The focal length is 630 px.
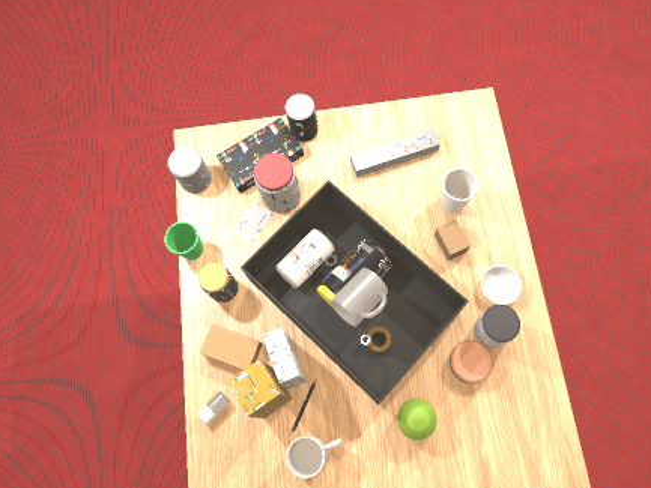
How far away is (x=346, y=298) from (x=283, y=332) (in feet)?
0.448

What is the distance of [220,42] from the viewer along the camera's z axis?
98.55 inches

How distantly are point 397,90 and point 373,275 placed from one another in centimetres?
133.5

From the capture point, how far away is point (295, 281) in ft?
4.401

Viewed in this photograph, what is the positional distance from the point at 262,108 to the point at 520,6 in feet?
3.664

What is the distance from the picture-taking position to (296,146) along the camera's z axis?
1.446 metres

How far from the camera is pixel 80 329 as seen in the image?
2210 mm

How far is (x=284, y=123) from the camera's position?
4.804 ft

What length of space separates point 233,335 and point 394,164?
1.732 ft

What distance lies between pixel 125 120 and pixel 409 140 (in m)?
1.404

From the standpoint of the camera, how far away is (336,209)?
1.438m

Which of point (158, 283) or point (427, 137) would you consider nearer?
point (427, 137)

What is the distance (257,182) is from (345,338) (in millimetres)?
377

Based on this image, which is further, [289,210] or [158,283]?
[158,283]

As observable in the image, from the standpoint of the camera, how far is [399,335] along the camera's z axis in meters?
1.352

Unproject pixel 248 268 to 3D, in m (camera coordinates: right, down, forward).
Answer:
(-0.159, 0.049, 1.322)

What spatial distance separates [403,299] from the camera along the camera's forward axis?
1.373 m

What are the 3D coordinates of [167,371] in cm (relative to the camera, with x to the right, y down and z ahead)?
(-52.6, 42.3, 215.3)

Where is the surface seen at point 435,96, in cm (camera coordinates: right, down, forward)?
(26.5, -35.6, 150.7)

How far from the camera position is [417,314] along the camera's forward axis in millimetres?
1362
